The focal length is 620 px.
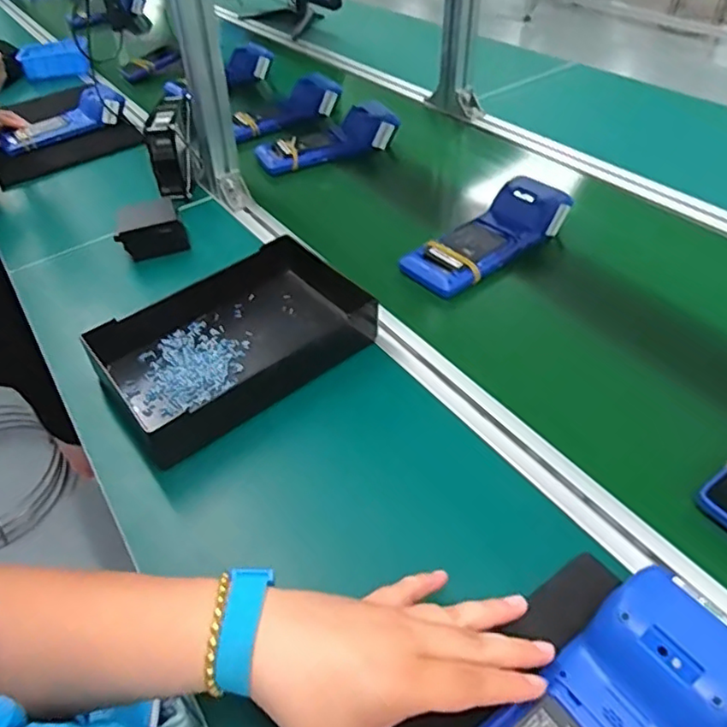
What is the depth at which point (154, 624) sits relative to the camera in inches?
13.90

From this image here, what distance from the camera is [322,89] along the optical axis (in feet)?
3.399

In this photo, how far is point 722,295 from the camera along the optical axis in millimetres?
1286

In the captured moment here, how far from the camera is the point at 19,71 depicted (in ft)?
3.888

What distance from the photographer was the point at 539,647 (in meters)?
0.397

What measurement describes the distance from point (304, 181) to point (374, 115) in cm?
16.3

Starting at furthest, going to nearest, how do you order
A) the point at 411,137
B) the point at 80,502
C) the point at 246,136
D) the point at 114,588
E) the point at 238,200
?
the point at 80,502 > the point at 411,137 > the point at 246,136 > the point at 238,200 > the point at 114,588

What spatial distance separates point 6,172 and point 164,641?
2.835ft

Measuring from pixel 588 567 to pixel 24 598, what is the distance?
14.51 inches

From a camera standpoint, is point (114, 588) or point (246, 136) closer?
point (114, 588)

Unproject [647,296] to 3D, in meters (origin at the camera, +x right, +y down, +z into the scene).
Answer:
(0.574, -0.144, 1.329)

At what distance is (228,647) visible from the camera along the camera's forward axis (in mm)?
345

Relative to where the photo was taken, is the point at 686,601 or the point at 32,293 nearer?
the point at 686,601

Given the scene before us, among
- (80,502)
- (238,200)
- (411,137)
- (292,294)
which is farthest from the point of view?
(80,502)

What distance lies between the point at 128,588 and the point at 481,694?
8.15 inches

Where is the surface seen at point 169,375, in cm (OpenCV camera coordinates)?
(-19.4, 1.0, 59.9)

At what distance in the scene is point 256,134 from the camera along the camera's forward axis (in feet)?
3.272

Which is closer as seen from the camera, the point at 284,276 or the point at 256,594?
the point at 256,594

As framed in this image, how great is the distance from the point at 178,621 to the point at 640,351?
4.042ft

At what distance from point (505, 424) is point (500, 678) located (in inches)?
9.85

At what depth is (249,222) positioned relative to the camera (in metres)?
0.848

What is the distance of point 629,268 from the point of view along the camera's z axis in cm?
132.9

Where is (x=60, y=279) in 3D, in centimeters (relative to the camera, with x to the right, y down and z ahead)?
(-38.3, -10.7, 73.4)
